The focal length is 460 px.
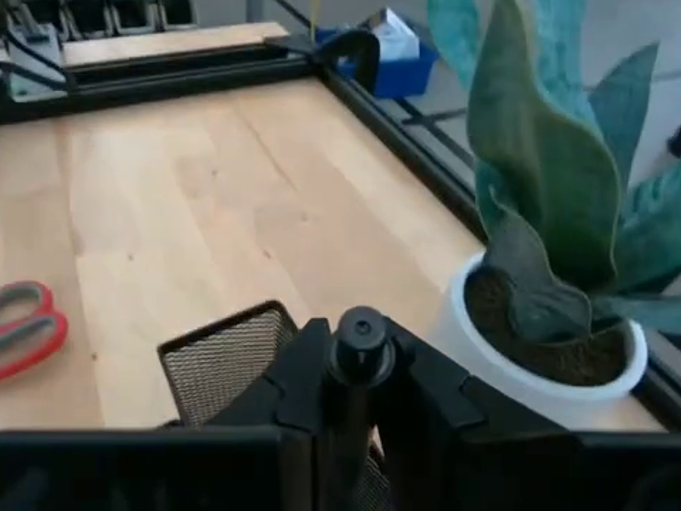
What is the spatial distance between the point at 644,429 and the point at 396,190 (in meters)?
0.245

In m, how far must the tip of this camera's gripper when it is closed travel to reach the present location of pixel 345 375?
0.029

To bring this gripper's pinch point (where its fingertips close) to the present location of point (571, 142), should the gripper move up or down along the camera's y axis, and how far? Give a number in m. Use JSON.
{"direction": "up", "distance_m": 0.049}

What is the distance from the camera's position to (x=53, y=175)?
1.233ft

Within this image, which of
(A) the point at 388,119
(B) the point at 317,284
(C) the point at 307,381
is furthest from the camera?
(A) the point at 388,119

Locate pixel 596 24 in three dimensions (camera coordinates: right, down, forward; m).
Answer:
(1.770, -1.605, 3.336)

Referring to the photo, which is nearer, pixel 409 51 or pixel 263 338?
pixel 263 338

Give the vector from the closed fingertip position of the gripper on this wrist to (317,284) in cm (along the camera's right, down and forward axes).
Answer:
(-1.9, 0.2, 21.9)

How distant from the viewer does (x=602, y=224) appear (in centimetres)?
15.1

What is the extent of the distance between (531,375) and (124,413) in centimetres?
21.2

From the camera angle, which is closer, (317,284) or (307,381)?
(307,381)

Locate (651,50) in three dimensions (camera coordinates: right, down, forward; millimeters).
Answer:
(139, -92, 218)

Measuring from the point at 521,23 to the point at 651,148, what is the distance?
2572 mm

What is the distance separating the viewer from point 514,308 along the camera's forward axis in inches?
9.01

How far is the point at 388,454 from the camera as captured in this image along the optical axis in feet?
0.286

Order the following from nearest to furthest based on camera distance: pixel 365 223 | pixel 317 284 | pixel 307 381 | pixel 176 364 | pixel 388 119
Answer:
pixel 307 381
pixel 176 364
pixel 317 284
pixel 365 223
pixel 388 119

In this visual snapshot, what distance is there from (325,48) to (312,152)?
173 mm

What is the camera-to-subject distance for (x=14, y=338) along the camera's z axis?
256 millimetres

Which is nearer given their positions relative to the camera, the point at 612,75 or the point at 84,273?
the point at 612,75

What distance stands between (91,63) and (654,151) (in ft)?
7.992

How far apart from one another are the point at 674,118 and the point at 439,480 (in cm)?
299.9

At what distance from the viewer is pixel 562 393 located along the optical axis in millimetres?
211

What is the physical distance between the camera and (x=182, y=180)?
0.391 m

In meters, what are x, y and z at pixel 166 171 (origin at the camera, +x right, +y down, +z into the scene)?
(-0.156, -0.075, 0.398)

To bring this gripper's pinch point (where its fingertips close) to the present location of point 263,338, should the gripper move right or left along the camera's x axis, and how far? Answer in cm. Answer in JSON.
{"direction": "left", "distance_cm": 3.2}

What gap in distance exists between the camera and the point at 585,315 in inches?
7.09

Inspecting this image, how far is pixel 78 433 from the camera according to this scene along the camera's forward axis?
34 millimetres
